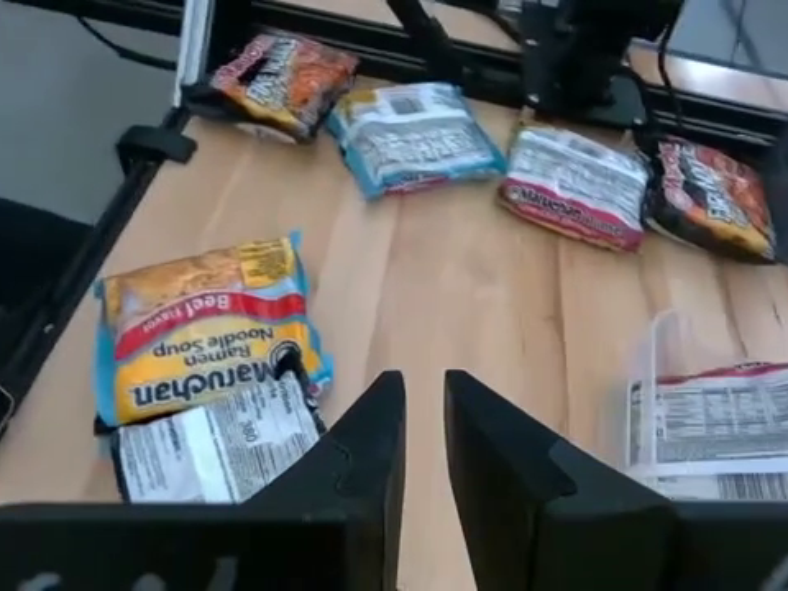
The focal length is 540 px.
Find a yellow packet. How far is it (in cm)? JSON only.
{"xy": [206, 329], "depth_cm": 31.4}
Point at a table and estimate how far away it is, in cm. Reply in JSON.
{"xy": [481, 296], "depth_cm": 40.0}
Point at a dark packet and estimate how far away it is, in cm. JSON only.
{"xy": [210, 447], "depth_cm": 26.1}
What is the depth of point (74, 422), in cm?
30.5
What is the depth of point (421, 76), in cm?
54.4
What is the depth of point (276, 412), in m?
0.278
